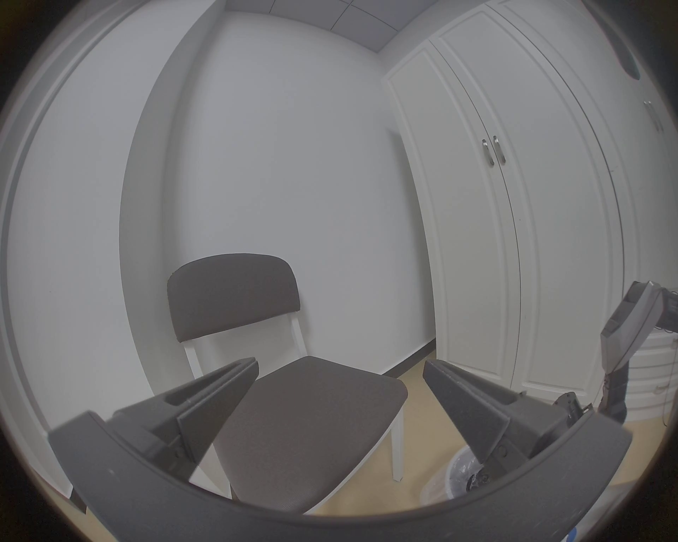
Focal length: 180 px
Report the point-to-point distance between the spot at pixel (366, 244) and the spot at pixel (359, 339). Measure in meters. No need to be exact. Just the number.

0.47

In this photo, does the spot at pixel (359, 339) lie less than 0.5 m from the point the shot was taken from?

no

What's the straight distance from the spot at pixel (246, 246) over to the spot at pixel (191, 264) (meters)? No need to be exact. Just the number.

0.24

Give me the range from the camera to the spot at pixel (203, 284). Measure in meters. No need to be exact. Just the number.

0.40

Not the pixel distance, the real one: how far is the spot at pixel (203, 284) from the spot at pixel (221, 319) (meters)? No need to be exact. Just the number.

0.10

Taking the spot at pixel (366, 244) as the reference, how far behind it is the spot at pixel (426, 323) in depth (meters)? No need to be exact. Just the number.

0.25

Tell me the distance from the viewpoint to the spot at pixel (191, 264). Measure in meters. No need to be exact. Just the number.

0.39

